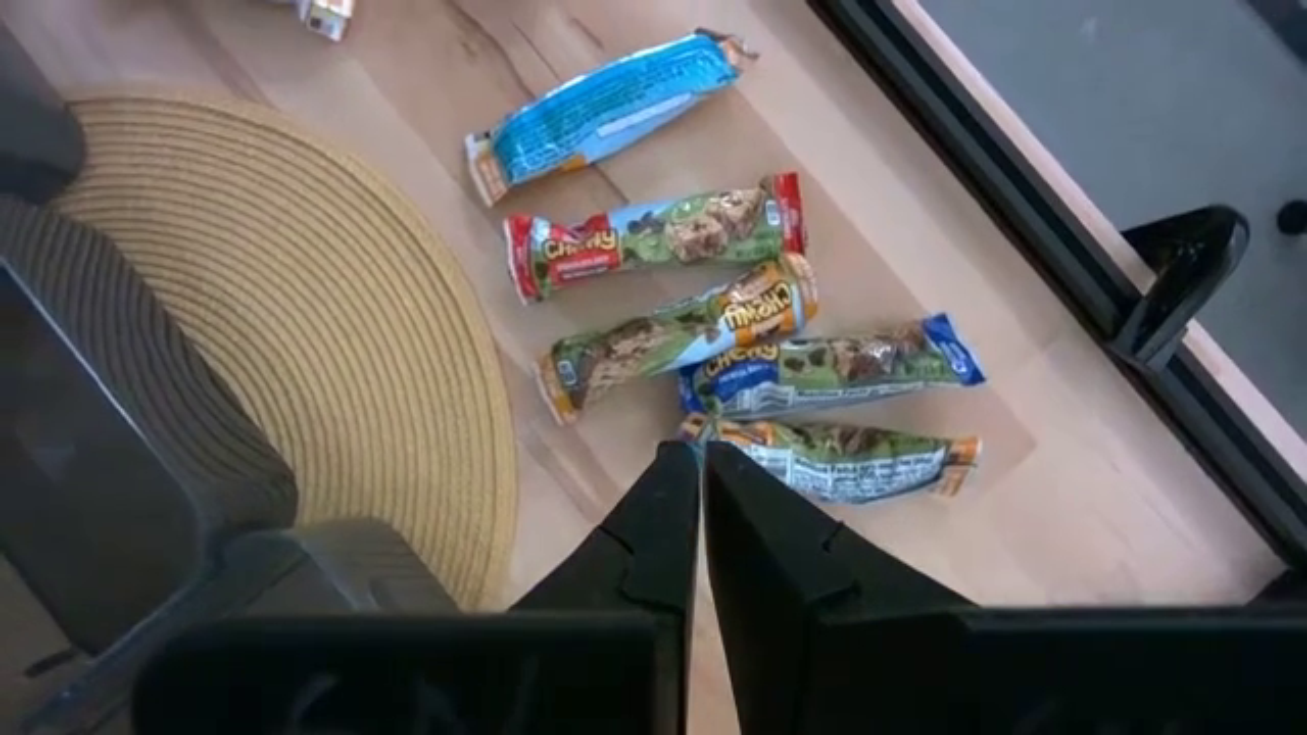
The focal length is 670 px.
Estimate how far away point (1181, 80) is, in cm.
117.5
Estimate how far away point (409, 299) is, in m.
0.308
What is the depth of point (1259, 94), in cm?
117.4
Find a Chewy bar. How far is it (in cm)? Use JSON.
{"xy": [738, 225], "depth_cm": 29.6}
